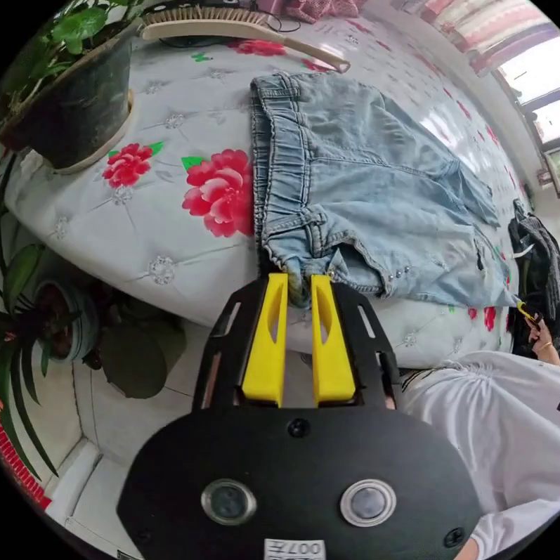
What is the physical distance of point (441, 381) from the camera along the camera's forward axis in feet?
0.817

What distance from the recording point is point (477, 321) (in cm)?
34.5

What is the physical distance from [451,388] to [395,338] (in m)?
0.143

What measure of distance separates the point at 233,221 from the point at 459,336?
50.1 cm

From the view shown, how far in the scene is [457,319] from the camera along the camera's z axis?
311mm

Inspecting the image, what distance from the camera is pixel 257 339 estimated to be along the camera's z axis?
8.2cm

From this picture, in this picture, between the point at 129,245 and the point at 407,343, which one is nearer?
the point at 129,245

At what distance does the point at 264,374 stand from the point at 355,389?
0.109 ft

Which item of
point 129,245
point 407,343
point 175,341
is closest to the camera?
point 129,245

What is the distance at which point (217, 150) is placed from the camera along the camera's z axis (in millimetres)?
222

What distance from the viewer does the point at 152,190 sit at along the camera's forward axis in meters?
0.200

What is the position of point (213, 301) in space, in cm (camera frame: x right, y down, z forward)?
(-7.5, 2.4, 21.5)

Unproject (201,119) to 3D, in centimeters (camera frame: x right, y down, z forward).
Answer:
(-12.2, -22.8, 21.8)

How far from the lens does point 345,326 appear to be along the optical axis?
8.4cm

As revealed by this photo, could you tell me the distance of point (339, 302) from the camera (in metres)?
0.097

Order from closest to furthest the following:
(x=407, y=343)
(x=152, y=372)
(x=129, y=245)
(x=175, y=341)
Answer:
(x=129, y=245) → (x=407, y=343) → (x=152, y=372) → (x=175, y=341)

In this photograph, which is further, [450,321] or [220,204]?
[450,321]

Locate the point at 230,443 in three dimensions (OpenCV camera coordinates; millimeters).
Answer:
(-15, 46, 44)

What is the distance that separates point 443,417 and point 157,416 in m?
1.247

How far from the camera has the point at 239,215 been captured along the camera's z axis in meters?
0.223

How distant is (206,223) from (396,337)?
316 mm

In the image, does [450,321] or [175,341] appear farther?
[175,341]

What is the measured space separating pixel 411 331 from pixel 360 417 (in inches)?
12.08
